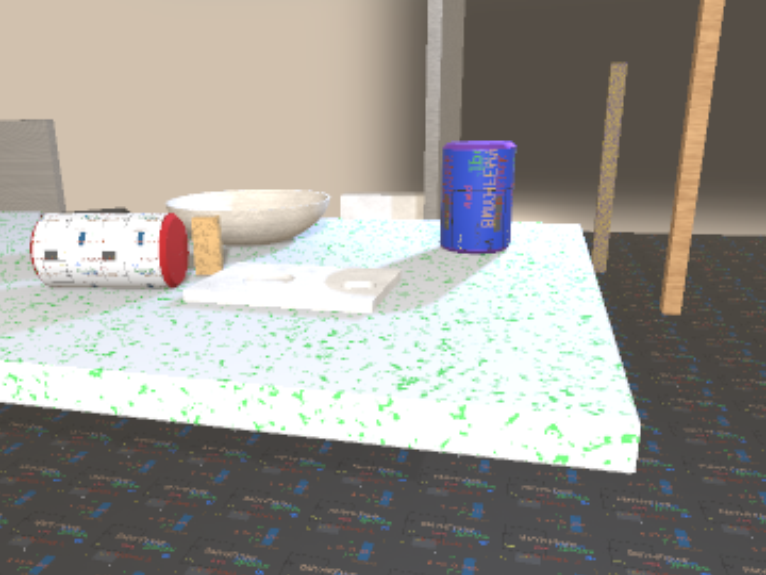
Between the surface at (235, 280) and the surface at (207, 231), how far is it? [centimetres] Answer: 7.3 centimeters.
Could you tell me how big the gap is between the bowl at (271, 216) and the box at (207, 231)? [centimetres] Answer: 7.3 centimeters.
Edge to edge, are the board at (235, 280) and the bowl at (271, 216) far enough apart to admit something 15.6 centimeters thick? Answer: No.
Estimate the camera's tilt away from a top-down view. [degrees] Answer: 75°.
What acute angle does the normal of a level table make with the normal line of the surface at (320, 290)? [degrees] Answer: 2°.
